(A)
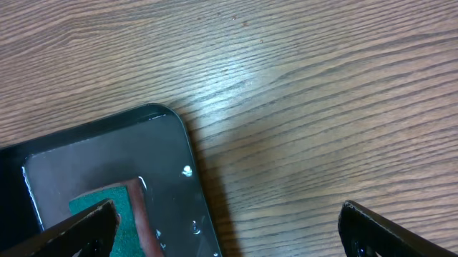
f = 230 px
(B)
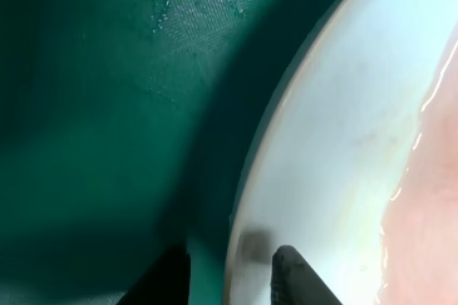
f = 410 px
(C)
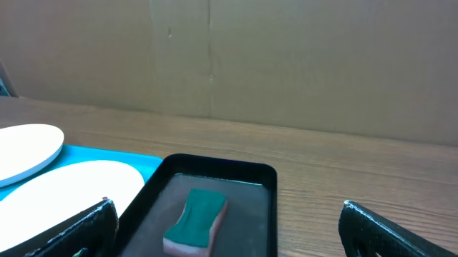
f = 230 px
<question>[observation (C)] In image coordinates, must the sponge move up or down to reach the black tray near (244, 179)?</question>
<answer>up</answer>
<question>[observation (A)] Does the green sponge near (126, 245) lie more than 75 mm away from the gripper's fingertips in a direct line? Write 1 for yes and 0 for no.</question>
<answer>1</answer>
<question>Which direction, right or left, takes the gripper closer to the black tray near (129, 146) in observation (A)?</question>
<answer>left</answer>
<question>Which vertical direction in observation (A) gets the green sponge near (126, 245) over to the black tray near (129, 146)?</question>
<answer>up</answer>
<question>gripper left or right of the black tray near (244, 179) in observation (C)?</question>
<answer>left</answer>
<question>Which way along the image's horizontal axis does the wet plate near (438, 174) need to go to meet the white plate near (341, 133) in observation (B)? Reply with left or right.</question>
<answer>left</answer>
